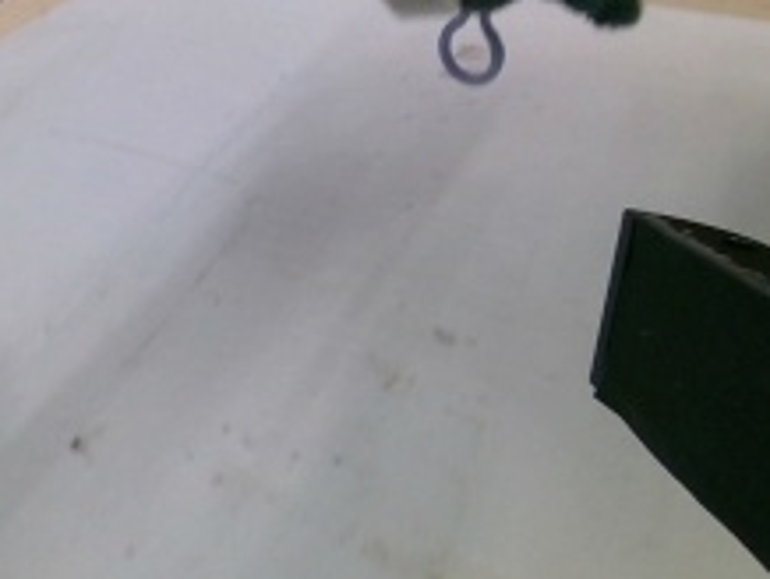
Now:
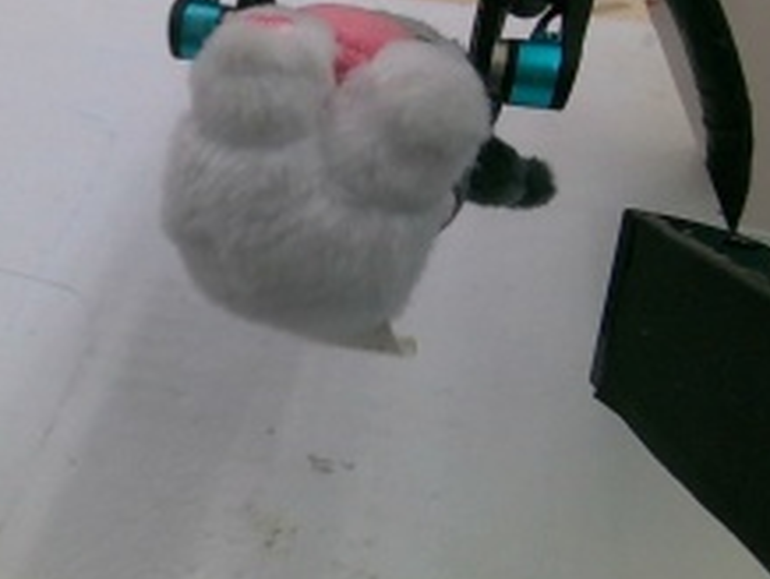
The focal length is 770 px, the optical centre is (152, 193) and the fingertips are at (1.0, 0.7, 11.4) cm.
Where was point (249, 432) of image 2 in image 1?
[380, 303]
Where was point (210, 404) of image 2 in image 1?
[346, 278]
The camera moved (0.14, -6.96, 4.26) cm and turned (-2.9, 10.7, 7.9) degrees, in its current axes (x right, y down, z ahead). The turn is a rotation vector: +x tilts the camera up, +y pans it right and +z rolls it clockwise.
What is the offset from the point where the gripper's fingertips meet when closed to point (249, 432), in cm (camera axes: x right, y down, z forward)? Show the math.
Same point in image 1: (380, 303)
Lens distortion: small
Without the rotation = (380, 303) rotated by (2.9, -10.7, -7.9) degrees = (239, 239)
Disparity in y = 239 - 432 = -193 px
Pixels from centre = 239 - 193 = 46 px
Depth = (focal length * move down - pixels from centre * move ahead) / disparity = (770 * (-6.96) - 46 * 4.26) / (-193) = (-5359.2 - 195.96) / (-193) = -5555.16 / (-193) = 28.8 cm
Right of the camera = (x - centre x) * depth / focal length = (249 - 152) * 28.8 / 770 = 3.6 cm
Down from the camera = (y - centre y) * depth / focal length = (432 - 193) * 28.8 / 770 = 8.9 cm
From the fingertips = (right, down, depth) - fingertips = (3.6, 8.9, 28.8) - (1.0, 0.7, 11.4) = (2.6, 8.2, 17.4) cm
Between the fingers? no
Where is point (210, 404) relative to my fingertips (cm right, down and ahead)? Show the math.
Same point in image 1: (346, 278)
Lens distortion: small
Without the rotation = (346, 278) rotated by (2.9, -10.7, -7.9) degrees = (205, 220)
Disparity in y = 220 - 404 = -184 px
Pixels from centre = 220 - 193 = 27 px
Depth = (focal length * move down - pixels from centre * move ahead) / disparity = (770 * (-6.96) - 27 * 4.26) / (-184) = (-5359.2 - 115.02) / (-184) = -5474.22 / (-184) = 29.8 cm
Right of the camera = (x - centre x) * depth / focal length = (210 - 152) * 29.8 / 770 = 2.2 cm
Down from the camera = (y - centre y) * depth / focal length = (404 - 193) * 29.8 / 770 = 8.2 cm
From the fingertips = (right, down, depth) - fingertips = (2.2, 8.2, 29.8) - (1.0, 0.7, 11.4) = (1.2, 7.5, 18.4) cm
Between the fingers? no
